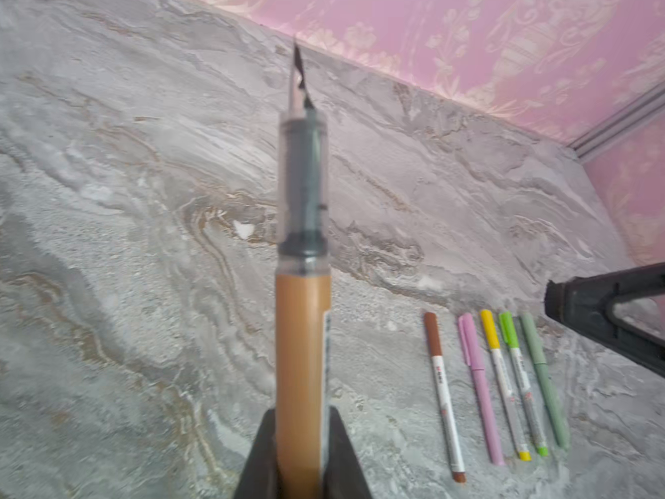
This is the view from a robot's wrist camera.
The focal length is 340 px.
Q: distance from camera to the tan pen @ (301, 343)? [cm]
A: approx. 6.9 centimeters
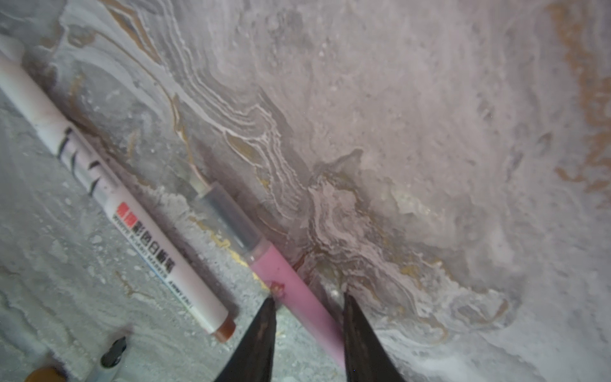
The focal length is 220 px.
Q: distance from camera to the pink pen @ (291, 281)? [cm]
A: approx. 8.4 centimeters
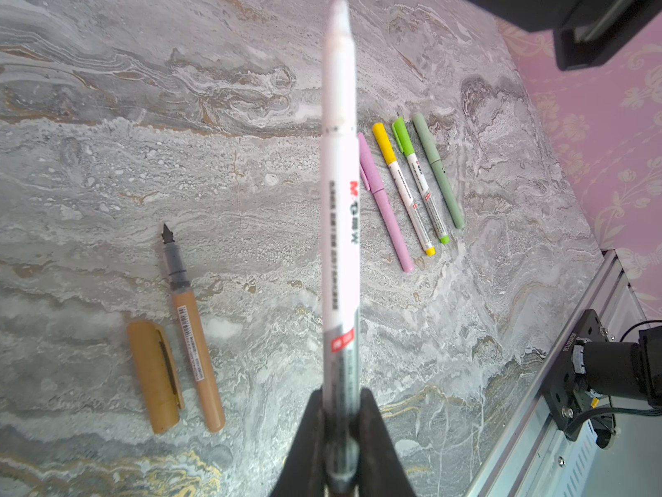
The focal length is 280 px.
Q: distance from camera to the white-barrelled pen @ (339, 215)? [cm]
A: approx. 7.1 centimeters
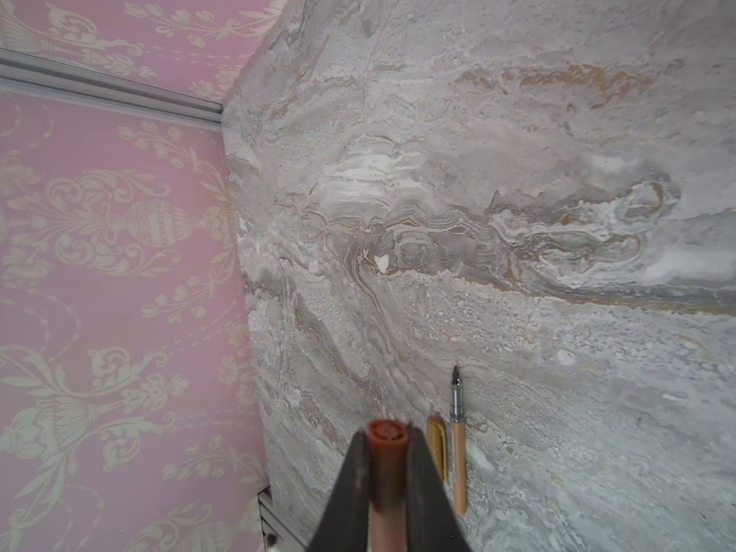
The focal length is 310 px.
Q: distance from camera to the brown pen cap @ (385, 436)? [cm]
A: approx. 9.0 centimeters
